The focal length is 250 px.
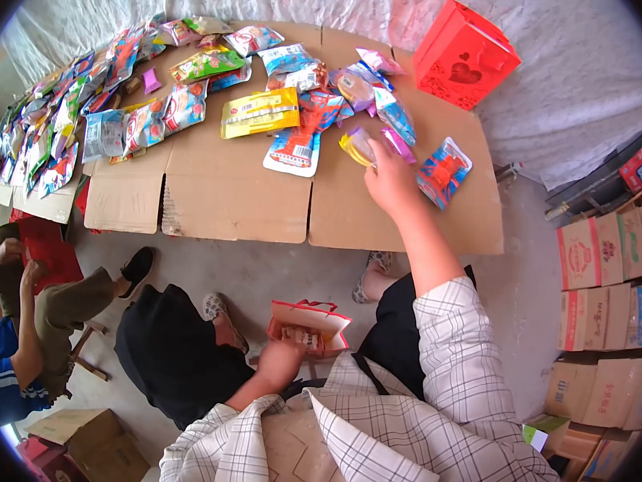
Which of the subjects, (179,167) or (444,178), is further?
(444,178)

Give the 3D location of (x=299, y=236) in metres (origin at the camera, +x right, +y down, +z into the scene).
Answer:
(-0.038, -0.008, 0.430)

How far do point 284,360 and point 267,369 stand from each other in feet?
0.124

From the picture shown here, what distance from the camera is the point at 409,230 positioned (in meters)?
0.365

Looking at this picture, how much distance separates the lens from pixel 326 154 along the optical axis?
1.466 feet

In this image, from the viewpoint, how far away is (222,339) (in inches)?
26.55

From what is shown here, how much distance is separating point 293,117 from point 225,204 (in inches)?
7.98

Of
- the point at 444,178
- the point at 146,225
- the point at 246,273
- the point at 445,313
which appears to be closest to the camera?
the point at 445,313

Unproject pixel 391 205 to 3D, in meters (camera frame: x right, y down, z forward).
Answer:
(0.112, -0.057, 0.380)

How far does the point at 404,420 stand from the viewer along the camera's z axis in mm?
226

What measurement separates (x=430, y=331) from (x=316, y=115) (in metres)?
0.430

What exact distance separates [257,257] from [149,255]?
44.4 cm

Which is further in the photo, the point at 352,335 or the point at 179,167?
the point at 352,335

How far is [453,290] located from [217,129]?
490 millimetres

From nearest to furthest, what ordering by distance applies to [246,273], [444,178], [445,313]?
[445,313]
[444,178]
[246,273]

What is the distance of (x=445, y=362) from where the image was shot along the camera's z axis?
0.267 meters

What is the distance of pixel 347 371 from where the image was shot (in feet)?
1.348

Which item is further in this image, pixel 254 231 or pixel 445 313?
pixel 254 231

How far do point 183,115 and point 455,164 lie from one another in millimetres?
608

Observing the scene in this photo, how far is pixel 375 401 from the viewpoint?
268 mm

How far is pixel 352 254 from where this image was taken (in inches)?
36.37

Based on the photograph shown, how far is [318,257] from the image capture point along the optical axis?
899mm

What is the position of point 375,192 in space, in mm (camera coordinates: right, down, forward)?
(91, -80, 398)
